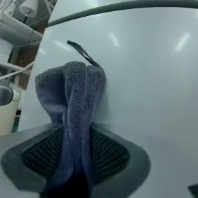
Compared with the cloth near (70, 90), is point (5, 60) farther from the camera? yep
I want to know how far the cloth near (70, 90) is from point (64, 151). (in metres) 0.06 meters
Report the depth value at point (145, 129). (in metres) 0.10 meters
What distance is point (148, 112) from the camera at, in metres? 0.10 meters
